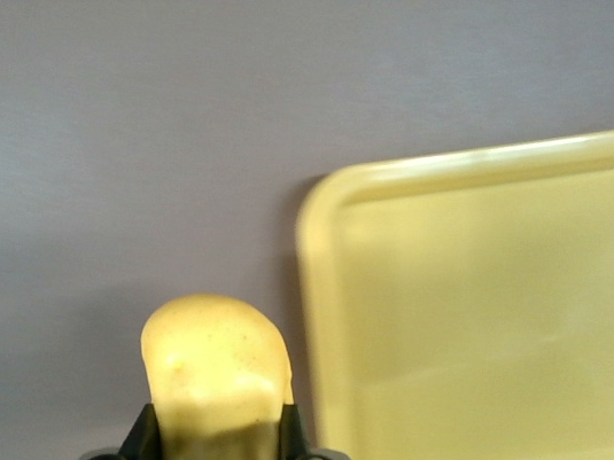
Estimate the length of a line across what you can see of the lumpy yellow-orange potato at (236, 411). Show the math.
True size ≈ 4.1 cm
Edges: (159, 422), (282, 406)
Size in the image = √((282 - 159)² + (422 - 406)²) = 124 px
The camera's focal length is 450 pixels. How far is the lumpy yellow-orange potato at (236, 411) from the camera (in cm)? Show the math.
Distance from the camera = focal length · true size / size in the image = 450 · 4.1 / 124 = 14.9 cm
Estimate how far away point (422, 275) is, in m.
0.28
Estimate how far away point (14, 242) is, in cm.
27.0
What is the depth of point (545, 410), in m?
0.30
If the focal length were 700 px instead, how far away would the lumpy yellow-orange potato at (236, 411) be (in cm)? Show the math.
Distance from the camera = focal length · true size / size in the image = 700 · 4.1 / 124 = 23.1 cm
